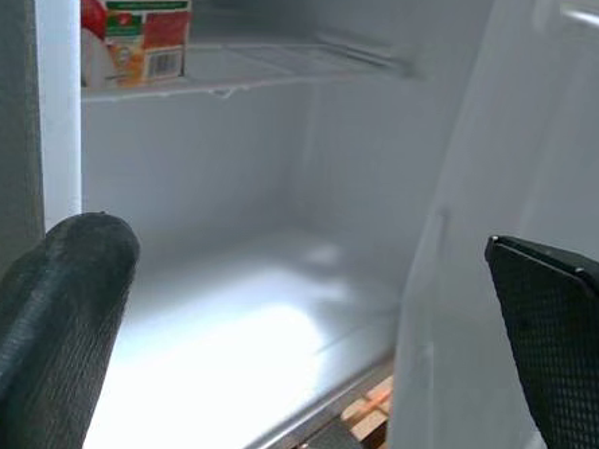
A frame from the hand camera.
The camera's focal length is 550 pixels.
Q: Compare the depth of the spot at (512, 339) and the spot at (26, 39); which is closer to the camera?
A: The spot at (512, 339)
Q: Compare the depth of the spot at (57, 93) and the spot at (329, 307); which is closer to the camera?
A: The spot at (57, 93)
Q: Compare the depth of the spot at (98, 352) and the spot at (325, 172); which is closer to the camera?
A: The spot at (98, 352)
Q: How far is it from the spot at (214, 397) over to the spot at (57, 93) (cm)?
A: 27.9 centimeters
Q: Estimate the true distance between the spot at (512, 339) and the spot at (329, 307). Report lengths in cm.
A: 37.2 centimeters
